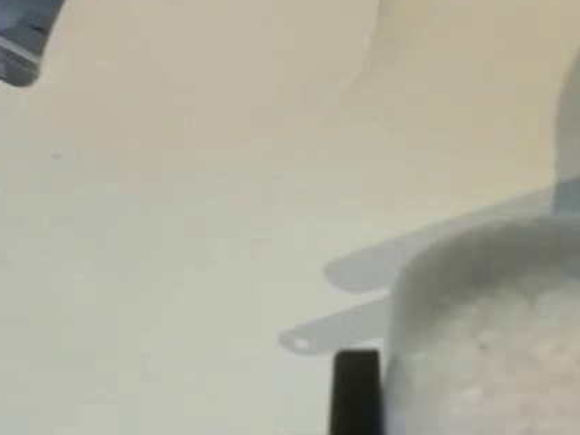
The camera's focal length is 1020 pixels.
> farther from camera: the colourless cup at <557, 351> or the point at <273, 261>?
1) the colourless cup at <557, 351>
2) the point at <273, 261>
2
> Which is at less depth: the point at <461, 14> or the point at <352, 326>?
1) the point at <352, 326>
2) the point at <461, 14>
2
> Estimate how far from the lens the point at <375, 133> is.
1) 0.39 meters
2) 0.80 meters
1
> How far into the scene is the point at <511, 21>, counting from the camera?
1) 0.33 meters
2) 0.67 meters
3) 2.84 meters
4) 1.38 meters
1
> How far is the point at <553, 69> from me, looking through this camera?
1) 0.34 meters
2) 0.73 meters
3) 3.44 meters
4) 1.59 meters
1
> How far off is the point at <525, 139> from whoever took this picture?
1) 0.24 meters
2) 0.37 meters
2
